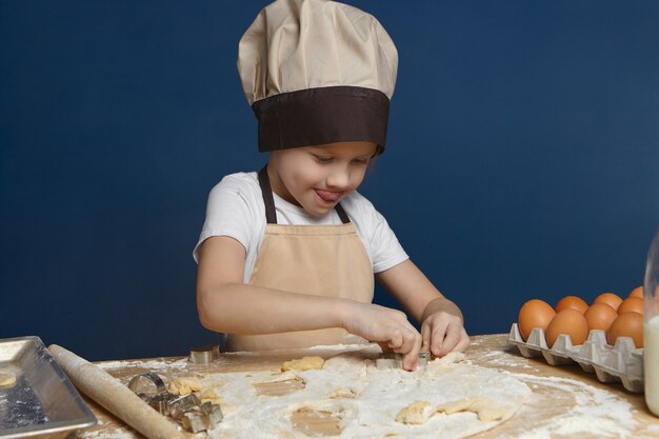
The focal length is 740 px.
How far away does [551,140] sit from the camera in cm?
245

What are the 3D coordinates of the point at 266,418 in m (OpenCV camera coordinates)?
(-0.07, 0.23, 0.85)

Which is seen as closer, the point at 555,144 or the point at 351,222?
the point at 351,222

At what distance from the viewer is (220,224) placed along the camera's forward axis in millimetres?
1429

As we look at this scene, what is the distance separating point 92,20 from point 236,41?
0.42m

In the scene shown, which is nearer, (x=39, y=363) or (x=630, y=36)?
(x=39, y=363)

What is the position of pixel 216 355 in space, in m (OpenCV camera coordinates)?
(-0.19, 0.23, 1.23)

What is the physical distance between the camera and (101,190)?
2.20 metres

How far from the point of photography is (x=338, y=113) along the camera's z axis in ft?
4.42

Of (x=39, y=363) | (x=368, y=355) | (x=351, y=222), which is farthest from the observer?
(x=351, y=222)

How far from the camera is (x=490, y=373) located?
3.52 ft

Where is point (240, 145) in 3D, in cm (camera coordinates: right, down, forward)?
(-27, -23, 226)

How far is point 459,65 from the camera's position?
238 cm

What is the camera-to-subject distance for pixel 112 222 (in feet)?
7.30

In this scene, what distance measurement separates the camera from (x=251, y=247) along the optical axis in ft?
5.01

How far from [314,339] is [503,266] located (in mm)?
1108

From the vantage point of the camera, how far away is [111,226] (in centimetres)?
222

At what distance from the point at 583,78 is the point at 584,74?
0.01 meters

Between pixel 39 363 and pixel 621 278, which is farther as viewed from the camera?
pixel 621 278

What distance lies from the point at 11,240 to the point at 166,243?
0.45 meters

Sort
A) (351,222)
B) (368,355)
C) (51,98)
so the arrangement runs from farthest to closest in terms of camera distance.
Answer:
(51,98), (351,222), (368,355)

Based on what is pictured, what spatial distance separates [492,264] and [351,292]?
100 centimetres

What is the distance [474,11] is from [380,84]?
113 cm
